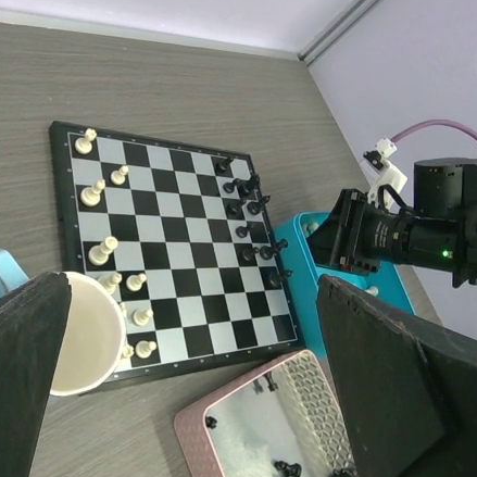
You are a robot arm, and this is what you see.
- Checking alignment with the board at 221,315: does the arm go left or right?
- right
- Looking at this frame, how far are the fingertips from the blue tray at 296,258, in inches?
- 16.5 in
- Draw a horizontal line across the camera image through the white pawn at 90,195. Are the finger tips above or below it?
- below
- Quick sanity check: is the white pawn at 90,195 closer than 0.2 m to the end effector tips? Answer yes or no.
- no
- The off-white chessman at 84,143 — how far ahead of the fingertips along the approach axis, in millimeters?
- 281 mm
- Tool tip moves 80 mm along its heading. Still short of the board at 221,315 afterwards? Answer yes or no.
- yes
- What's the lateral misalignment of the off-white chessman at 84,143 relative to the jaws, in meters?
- 0.120 m left
